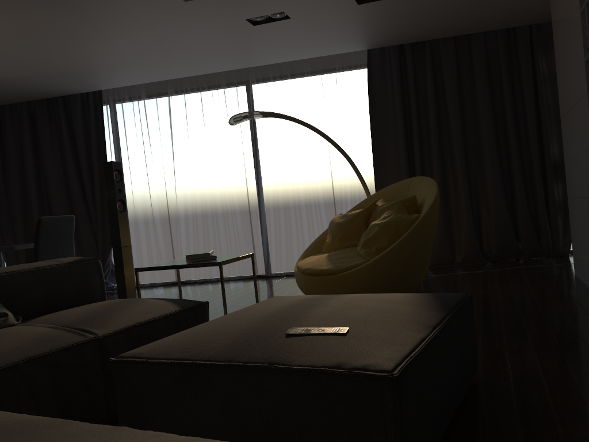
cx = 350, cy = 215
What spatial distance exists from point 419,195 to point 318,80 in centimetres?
271

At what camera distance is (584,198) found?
3.76 m

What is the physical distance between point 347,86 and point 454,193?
1839mm

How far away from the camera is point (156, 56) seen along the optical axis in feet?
16.8

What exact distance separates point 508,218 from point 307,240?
2.40 meters

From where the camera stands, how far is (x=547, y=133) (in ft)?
17.7

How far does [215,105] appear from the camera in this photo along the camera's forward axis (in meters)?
6.40

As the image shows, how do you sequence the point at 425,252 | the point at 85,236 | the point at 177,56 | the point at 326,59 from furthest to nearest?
the point at 85,236, the point at 326,59, the point at 177,56, the point at 425,252

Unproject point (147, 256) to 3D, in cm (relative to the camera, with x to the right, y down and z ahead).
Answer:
(-267, 53, 665)

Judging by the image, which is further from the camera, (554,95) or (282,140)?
(282,140)

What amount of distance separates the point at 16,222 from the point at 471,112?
5888mm

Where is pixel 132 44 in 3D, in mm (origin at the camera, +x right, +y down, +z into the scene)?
(-2021, -1594, 4692)

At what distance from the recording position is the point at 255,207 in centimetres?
641

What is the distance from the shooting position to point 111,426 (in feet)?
3.67

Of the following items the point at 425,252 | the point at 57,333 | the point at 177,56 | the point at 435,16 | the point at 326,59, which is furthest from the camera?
the point at 326,59

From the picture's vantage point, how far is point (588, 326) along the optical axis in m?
2.89

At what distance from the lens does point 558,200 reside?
5.48 m

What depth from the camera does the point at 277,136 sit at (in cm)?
631

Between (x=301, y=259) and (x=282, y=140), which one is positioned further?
(x=282, y=140)

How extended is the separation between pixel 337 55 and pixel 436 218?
3.28 m

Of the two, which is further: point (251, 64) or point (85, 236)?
point (85, 236)

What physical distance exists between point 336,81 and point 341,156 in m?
0.91

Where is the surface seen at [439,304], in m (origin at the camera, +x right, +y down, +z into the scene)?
(0.35, 0.35, 2.00)
